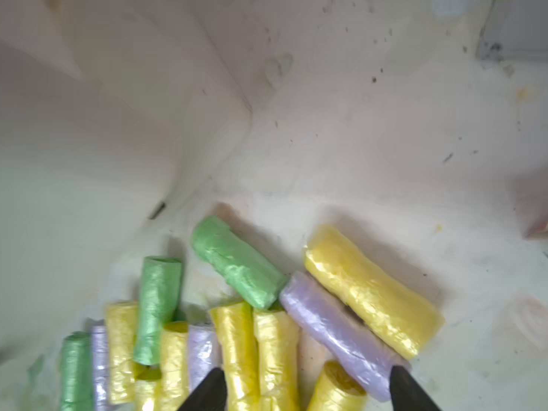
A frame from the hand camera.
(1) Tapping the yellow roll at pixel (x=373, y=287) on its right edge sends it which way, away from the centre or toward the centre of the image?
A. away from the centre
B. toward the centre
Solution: B
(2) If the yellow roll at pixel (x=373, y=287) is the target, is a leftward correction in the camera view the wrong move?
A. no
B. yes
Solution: B
